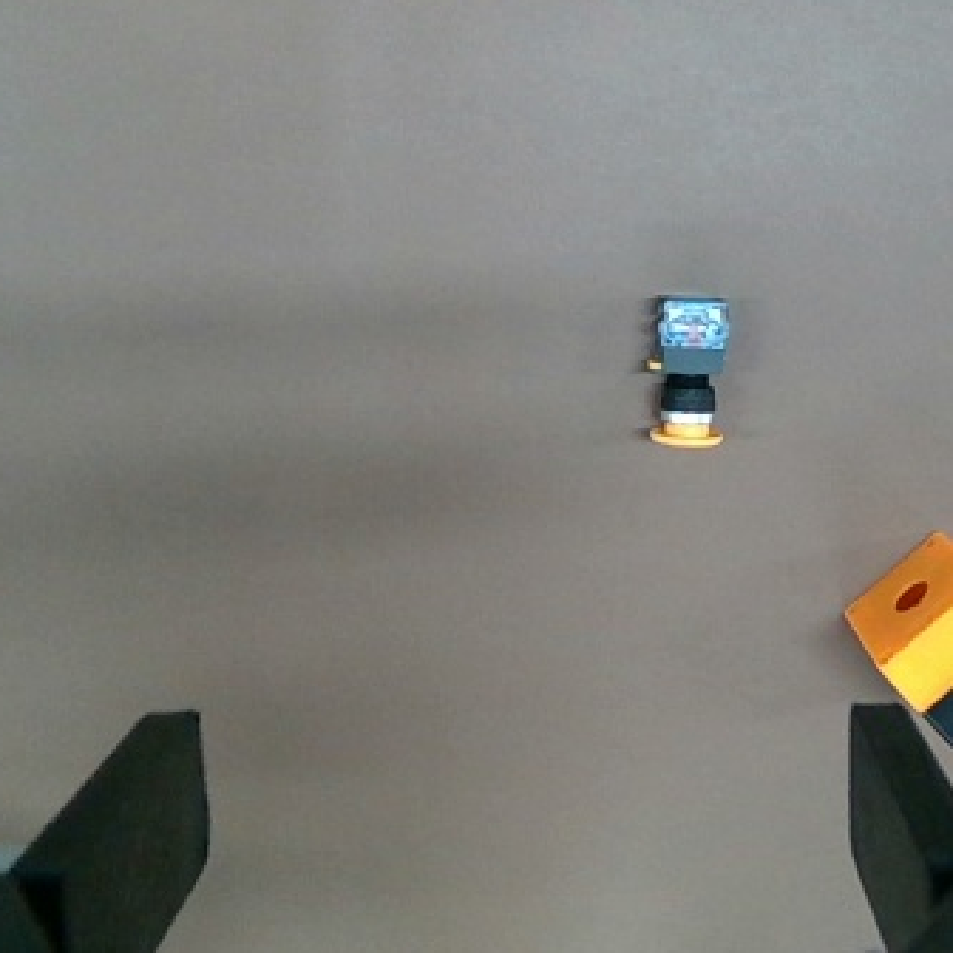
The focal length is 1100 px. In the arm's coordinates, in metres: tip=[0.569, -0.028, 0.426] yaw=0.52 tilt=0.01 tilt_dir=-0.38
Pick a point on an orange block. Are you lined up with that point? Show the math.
Orange block: pixel (937, 614)
Going straight down, the gripper lands at: (567, 341)
Gap right in the picture ~ 0.184 m
Gap up in the picture ~ -0.131 m
Picture right, in the arm's axes = (cos(yaw), sin(yaw)) = (cos(0.52), sin(0.52)) = (0.868, 0.497)
Picture up, in the arm's axes = (-sin(yaw), cos(yaw)) = (-0.497, 0.868)
Move = gap right * picture right + gap up * picture up = 0.184 * (0.868, 0.497) + (-0.131) * (-0.497, 0.868) = (0.225, -0.022) m
Goal = tip + move = (0.569, -0.028) + (0.225, -0.022) = (0.794, -0.050) m
Distance to move = sqrt(0.225**2 + (-0.022)**2) = 0.226 m
Lined up (within 0.02 m)? 0.226 >= 0.02, so no
